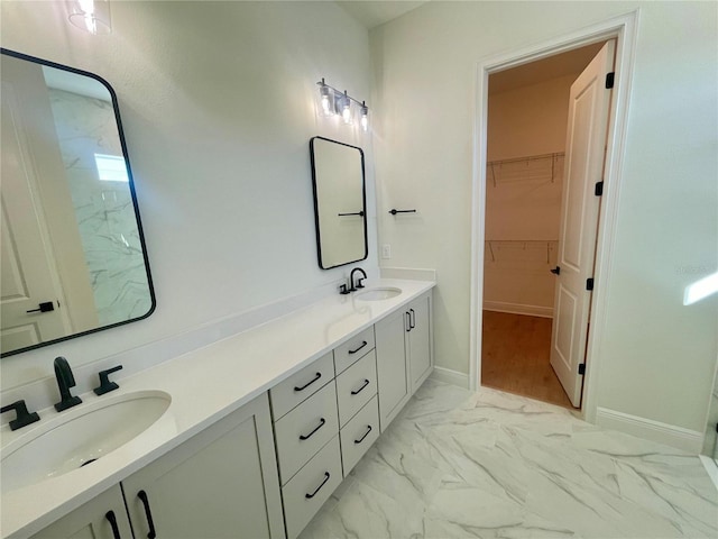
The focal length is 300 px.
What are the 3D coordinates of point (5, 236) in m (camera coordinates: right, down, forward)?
(-1.06, -0.10, 0.91)

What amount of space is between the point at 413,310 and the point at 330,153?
1.21m

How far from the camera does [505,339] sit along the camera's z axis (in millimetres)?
3297

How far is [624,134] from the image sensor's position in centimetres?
162

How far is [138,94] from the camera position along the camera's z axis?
1.18 metres

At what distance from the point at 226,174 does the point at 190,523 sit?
1359 millimetres

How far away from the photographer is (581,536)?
132 cm

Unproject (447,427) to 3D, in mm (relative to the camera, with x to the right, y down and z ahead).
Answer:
(583, 1044, 2012)

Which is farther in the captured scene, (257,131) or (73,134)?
(257,131)

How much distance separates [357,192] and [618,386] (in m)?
2.12

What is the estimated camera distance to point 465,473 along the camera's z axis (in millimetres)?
1661

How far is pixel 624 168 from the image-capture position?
1.64m

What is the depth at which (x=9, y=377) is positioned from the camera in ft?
3.06

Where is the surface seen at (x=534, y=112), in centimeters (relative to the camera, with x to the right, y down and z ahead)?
(206, -183, 356)

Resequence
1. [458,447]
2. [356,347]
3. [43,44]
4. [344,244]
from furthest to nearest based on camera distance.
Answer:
[344,244]
[458,447]
[356,347]
[43,44]

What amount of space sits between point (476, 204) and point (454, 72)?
0.91 m

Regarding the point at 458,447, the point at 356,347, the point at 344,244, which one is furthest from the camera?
the point at 344,244

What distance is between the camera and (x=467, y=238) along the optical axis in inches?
86.7

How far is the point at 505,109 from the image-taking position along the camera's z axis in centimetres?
373

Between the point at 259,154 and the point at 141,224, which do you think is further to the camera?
the point at 259,154

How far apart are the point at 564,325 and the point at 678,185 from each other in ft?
3.75

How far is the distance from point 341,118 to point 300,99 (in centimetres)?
38
